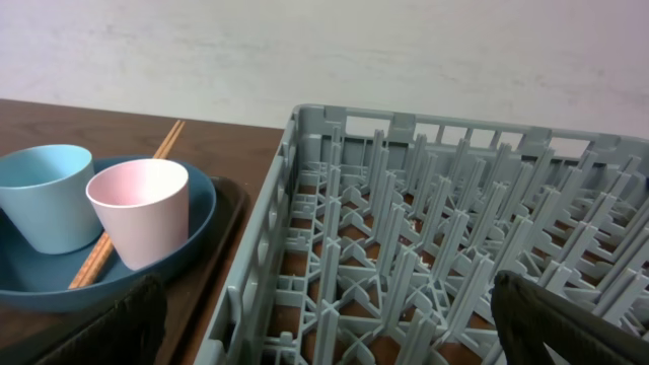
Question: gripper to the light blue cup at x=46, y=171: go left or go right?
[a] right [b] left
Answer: [b] left

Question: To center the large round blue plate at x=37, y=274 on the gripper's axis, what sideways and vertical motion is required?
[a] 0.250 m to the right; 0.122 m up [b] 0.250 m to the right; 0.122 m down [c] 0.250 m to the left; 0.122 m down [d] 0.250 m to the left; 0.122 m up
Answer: [c] 0.250 m to the left; 0.122 m down

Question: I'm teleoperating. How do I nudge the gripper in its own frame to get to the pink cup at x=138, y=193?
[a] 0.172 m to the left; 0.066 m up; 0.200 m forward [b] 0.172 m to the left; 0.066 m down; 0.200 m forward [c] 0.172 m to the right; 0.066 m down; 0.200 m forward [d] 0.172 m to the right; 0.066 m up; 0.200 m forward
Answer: [b] 0.172 m to the left; 0.066 m down; 0.200 m forward

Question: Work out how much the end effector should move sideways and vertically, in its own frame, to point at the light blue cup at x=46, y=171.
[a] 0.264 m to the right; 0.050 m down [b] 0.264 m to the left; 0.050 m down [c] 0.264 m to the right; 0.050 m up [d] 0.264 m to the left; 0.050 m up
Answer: [b] 0.264 m to the left; 0.050 m down

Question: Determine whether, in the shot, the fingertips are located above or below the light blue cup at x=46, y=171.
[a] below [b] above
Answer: [a] below

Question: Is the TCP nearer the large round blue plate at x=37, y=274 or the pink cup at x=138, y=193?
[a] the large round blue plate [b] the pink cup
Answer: [b] the pink cup

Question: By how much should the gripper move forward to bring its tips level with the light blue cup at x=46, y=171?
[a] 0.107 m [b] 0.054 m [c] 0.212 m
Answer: [c] 0.212 m

